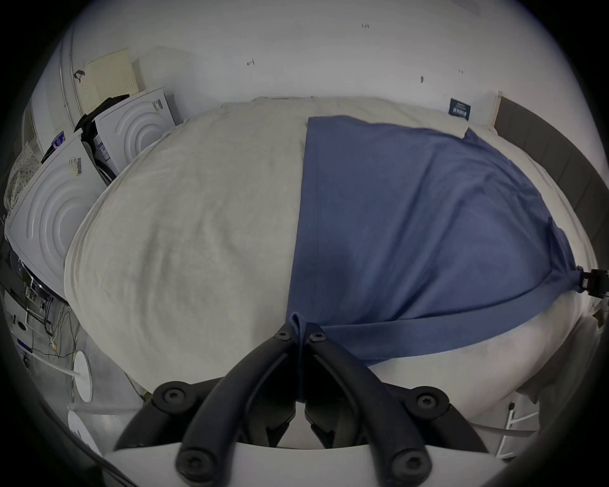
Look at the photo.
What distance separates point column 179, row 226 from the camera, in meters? Looks like 0.205 meters.
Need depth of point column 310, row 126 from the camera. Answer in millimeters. I'd estimate 338 millimeters.
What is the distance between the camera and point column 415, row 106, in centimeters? Roughly 64.9 centimeters from the viewpoint.
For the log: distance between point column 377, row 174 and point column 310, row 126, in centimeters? Somewhere around 21.2 centimeters.
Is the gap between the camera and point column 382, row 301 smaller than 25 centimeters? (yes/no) yes
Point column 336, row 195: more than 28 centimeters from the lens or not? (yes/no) no
